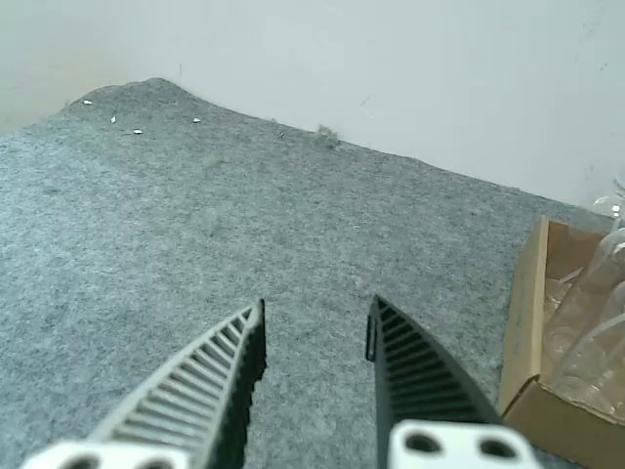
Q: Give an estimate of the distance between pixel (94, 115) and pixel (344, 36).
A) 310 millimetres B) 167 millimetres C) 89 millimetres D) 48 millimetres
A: A
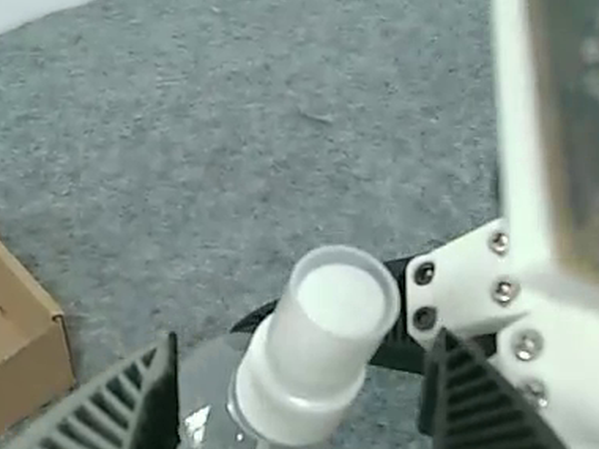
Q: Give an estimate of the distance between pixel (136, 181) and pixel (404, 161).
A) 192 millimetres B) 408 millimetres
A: A
